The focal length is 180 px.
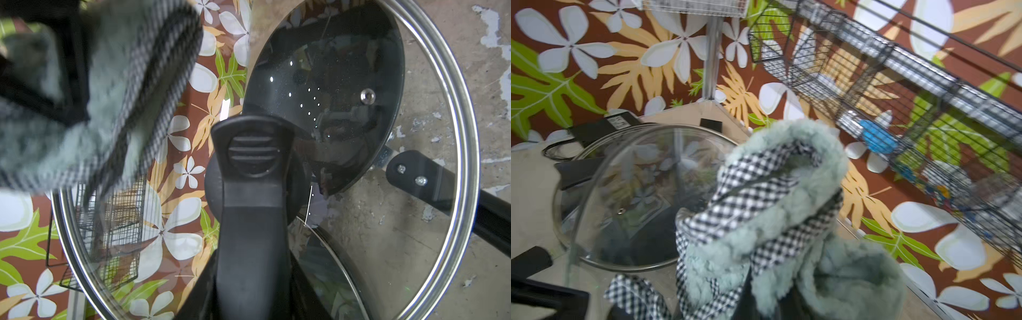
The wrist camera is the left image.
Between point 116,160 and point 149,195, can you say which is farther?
point 149,195

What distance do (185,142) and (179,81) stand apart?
496 millimetres

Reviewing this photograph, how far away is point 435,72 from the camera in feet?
0.362

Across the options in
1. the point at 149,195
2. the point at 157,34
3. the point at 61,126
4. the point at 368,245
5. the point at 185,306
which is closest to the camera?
the point at 185,306

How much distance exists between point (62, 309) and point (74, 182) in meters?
0.580

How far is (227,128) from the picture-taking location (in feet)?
0.251

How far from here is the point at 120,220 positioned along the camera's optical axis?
47.9 centimetres

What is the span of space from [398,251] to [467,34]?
247 mm

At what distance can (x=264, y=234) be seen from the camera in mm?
78

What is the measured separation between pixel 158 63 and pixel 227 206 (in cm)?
7.4

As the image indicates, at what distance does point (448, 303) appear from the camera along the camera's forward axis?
7.88 inches

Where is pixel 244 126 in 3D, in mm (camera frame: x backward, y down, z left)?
(-76, -13, 5)

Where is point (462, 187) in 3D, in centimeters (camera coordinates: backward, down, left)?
(-10.7, 1.5, -12.0)

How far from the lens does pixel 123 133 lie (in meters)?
0.100

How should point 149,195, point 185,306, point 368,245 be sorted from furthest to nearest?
point 149,195 > point 368,245 > point 185,306

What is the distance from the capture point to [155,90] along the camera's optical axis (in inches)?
3.77

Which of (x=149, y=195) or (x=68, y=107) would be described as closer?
(x=68, y=107)

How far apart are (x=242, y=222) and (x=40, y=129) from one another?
0.122 m

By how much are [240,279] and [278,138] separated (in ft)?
0.181

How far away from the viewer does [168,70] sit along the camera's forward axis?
94 mm

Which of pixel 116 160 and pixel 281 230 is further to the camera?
pixel 116 160

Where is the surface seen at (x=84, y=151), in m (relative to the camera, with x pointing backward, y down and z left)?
(-0.101, -0.004, 0.097)

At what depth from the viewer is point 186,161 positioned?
569mm
